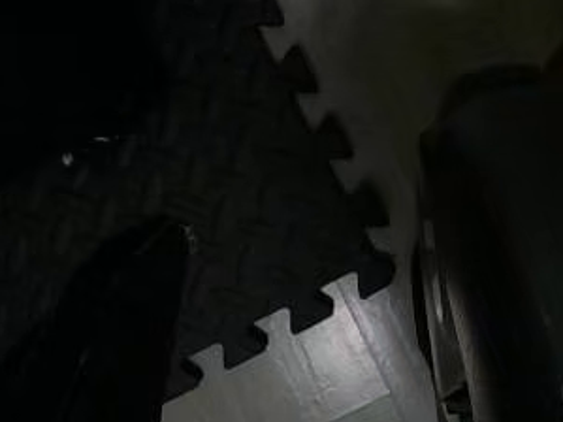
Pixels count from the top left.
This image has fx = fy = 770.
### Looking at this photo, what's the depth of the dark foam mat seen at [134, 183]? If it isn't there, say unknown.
It's 53.6cm away.

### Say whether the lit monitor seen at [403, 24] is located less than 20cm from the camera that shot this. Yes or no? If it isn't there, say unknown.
unknown

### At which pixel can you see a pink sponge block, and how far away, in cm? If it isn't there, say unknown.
unknown

